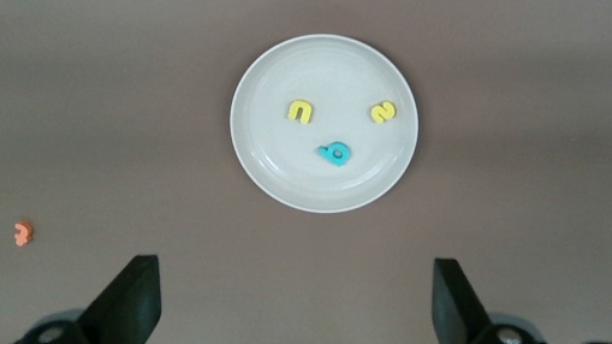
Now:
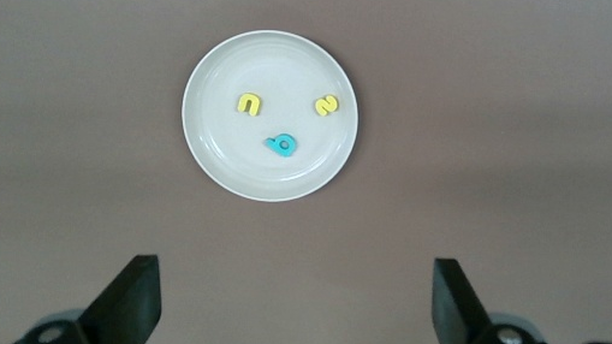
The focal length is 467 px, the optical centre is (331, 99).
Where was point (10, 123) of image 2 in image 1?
[52, 130]
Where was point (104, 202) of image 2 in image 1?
[150, 210]
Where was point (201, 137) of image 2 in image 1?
[250, 147]
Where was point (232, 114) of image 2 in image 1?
[282, 122]
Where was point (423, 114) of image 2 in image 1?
[488, 121]
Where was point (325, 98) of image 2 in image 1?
[381, 104]
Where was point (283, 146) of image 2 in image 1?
[336, 154]
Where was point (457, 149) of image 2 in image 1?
[523, 157]
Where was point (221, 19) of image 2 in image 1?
[269, 21]
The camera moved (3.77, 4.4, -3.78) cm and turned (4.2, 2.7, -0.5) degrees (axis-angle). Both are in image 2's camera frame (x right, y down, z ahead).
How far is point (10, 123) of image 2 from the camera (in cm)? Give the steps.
In image 1: (52, 130)
Lens distortion: small
Without the rotation = (52, 130) rotated by (-4.2, -2.7, 0.5) degrees = (19, 163)
Parallax in y = 163 - 123 = 40 px
Pixels from centre = 163 - 99 = 64 px
Depth = (focal length * move down - pixels from centre * move ahead) / parallax = (467 * 4.4 - 64 * (-3.78)) / 40 = (2054.8 - (-241.92)) / 40 = 2296.72 / 40 = 57.4 cm
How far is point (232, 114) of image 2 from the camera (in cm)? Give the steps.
In image 1: (282, 122)
Lens distortion: small
Without the rotation = (282, 122) rotated by (-4.2, -2.7, 0.5) degrees = (259, 156)
Parallax in y = 156 - 114 = 42 px
Pixels from centre = 156 - 99 = 57 px
Depth = (focal length * move down - pixels from centre * move ahead) / parallax = (467 * 4.4 - 57 * (-3.78)) / 42 = (2054.8 - (-215.46)) / 42 = 2270.26 / 42 = 54.1 cm
